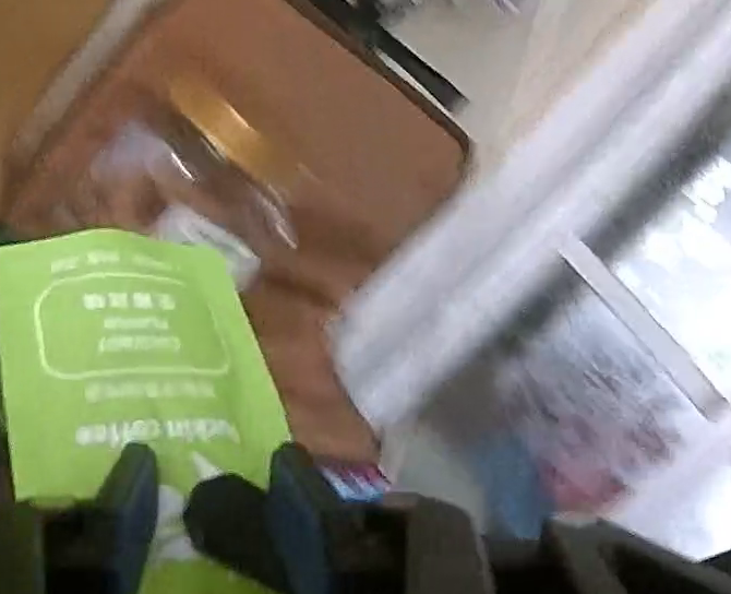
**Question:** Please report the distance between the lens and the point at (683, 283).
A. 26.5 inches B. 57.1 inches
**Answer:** A.

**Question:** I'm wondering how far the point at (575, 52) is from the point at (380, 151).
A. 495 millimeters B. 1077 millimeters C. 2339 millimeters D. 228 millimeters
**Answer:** D.

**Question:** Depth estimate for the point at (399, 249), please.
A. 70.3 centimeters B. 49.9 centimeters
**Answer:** A.

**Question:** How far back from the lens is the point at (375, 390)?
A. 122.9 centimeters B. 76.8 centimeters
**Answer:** B.

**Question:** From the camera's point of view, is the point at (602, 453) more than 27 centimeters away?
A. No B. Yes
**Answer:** B.

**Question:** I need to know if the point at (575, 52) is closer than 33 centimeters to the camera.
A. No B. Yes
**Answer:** A.

